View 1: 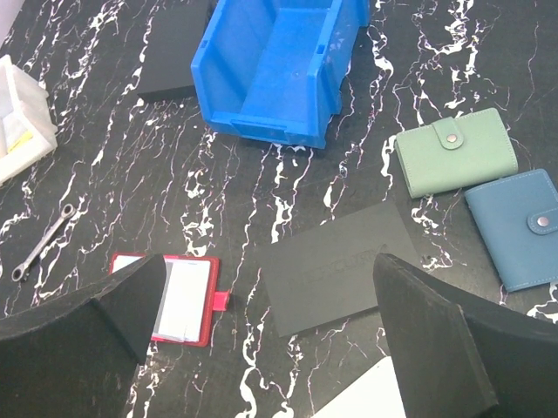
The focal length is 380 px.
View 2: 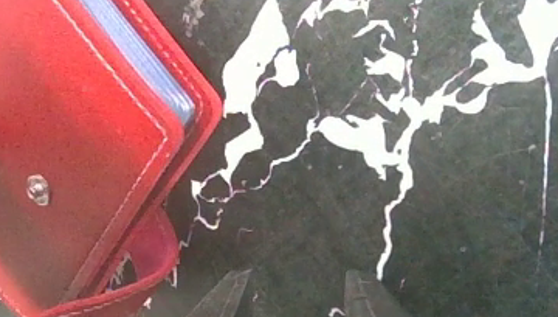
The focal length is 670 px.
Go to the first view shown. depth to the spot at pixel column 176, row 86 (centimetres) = 54.7
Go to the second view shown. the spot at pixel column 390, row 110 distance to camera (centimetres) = 13.9
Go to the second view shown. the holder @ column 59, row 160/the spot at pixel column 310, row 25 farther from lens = holder @ column 59, row 160
